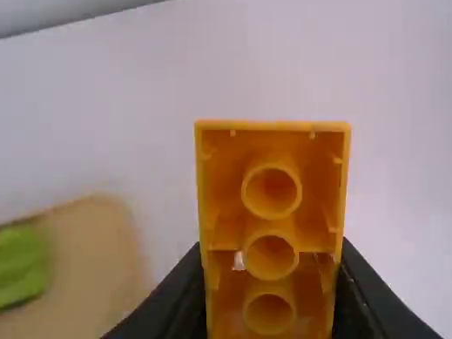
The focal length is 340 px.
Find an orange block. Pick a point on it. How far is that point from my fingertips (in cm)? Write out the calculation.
Where the fingertips would meet: pixel (271, 256), depth ≈ 9.5 cm
Orange block: pixel (273, 226), depth ≈ 7.6 cm
Forward = object depth − fingertip depth = 7.6 − 9.5 = -1.9 cm
Right of the fingertips ≈ 0.0 cm
Down from the fingertips ≈ -1.4 cm
Total distance = √(forward² + right² + down²) = √((-1.9)² + 0.0² + (-1.4)²) = 2.4 cm
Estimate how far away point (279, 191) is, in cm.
7.8
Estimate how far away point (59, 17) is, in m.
0.389
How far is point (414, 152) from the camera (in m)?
0.352
